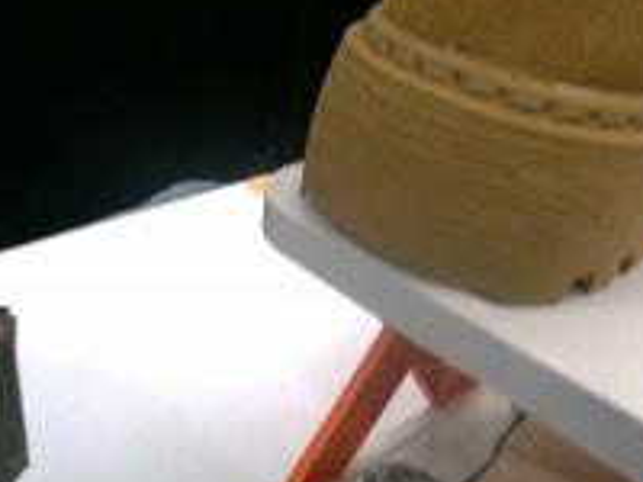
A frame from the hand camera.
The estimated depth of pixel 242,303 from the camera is 44 centimeters.
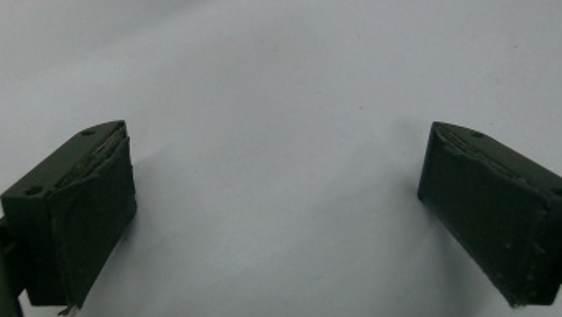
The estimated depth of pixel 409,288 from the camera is 9 centimeters.
